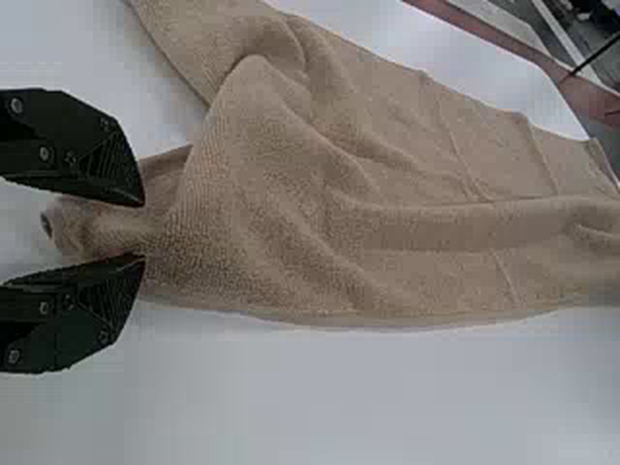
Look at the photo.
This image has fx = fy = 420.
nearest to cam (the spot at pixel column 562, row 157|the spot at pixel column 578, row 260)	spot at pixel column 578, row 260
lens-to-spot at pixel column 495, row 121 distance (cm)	56.3
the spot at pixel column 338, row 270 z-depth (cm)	27.7
